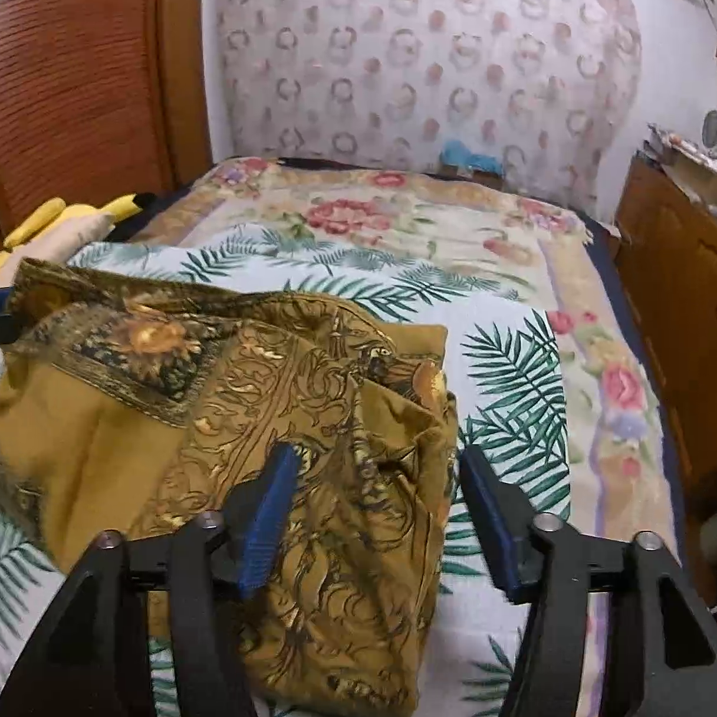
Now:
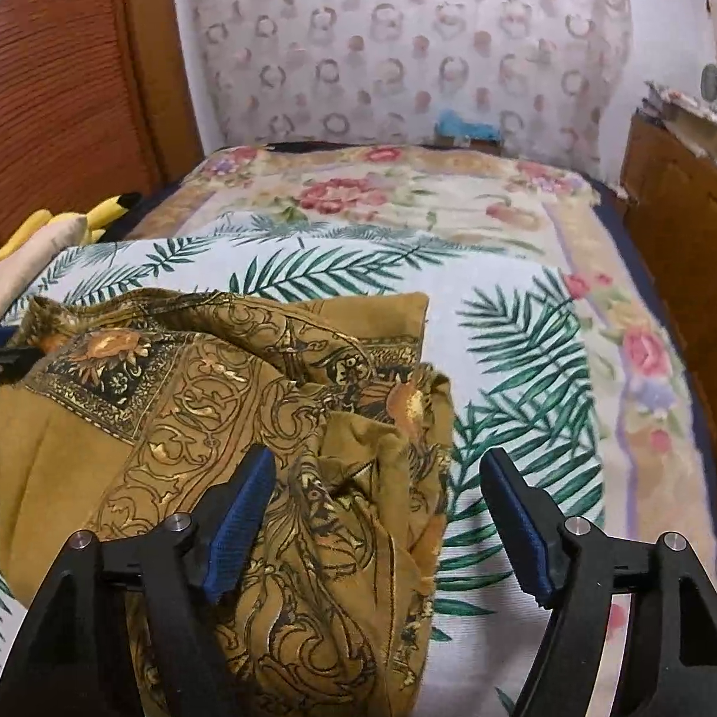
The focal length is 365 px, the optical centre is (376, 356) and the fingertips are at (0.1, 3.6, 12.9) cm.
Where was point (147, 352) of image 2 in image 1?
[199, 349]
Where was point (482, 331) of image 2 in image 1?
[480, 361]
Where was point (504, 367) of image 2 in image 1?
[496, 390]
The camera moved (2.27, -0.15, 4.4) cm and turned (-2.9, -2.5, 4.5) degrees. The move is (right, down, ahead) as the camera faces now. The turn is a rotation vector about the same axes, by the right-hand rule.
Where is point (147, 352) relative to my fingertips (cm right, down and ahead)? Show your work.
In image 1: (199, 349)
Lens distortion: too large to triangulate
Depth ≈ 15.7 cm
Right of the camera ≈ -11.6 cm
Down from the camera ≈ -0.2 cm
From the fingertips = (right, down, depth) − fingertips = (-11.6, -0.2, 15.7) − (0.1, 3.6, 12.9) = (-11.7, -3.8, 2.8) cm
Would the fingertips close on that exact spot? no
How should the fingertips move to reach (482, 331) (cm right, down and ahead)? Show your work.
In image 1: (480, 361)
Lens distortion: small
Without the rotation = (480, 361) rotated by (2.9, 2.5, -4.5) degrees = (497, 334)
Disparity in x = 497 − 482 = 15 px
Pixels from centre = 497 − 376 = 121 px
Depth = (focal length × move right − pixels from centre × move ahead) ÷ disparity = (365 × 2.27 − 121 × 4.4) ÷ 15 = (828.55 − 532.4) ÷ 15 = 296.15 ÷ 15 = 19.7 cm
Right of the camera ≈ 5.9 cm
Down from the camera ≈ -1.4 cm
From the fingertips = (right, down, depth) − fingertips = (5.9, -1.4, 19.7) − (0.1, 3.6, 12.9) = (5.8, -5.0, 6.8) cm
Would the fingertips close on that exact spot? no
